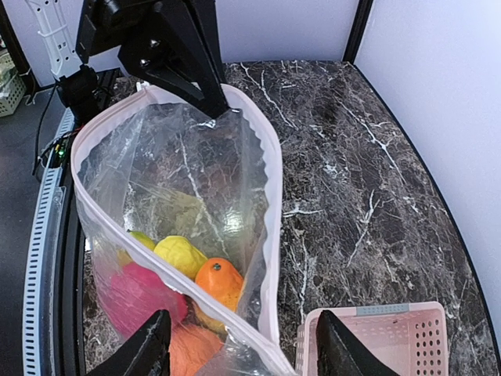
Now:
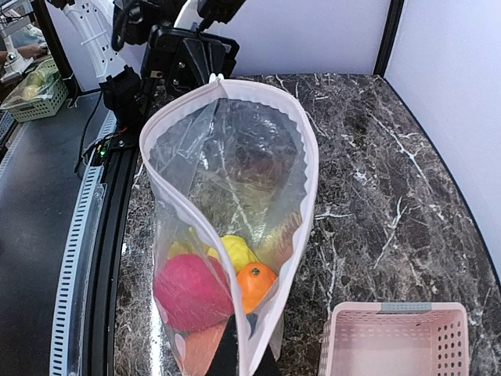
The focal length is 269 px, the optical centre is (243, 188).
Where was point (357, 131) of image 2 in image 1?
[326, 121]
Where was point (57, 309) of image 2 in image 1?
[25, 324]
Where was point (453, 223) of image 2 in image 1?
[428, 215]
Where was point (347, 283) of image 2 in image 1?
[319, 284]
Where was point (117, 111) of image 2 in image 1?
[73, 108]
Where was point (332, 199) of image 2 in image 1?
[301, 194]
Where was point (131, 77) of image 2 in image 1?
[86, 75]
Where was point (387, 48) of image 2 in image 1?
[357, 35]
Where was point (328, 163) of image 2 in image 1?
[296, 155]
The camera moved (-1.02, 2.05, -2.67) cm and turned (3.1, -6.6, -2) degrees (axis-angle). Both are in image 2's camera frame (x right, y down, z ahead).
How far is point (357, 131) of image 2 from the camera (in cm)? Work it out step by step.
Same point in image 1: (326, 121)
Lens distortion: too large to triangulate
Depth by eye ≈ 57.9 cm
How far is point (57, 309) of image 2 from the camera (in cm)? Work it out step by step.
Same point in image 1: (25, 324)
Lens distortion: too large to triangulate
Depth by eye ≈ 35.7 cm
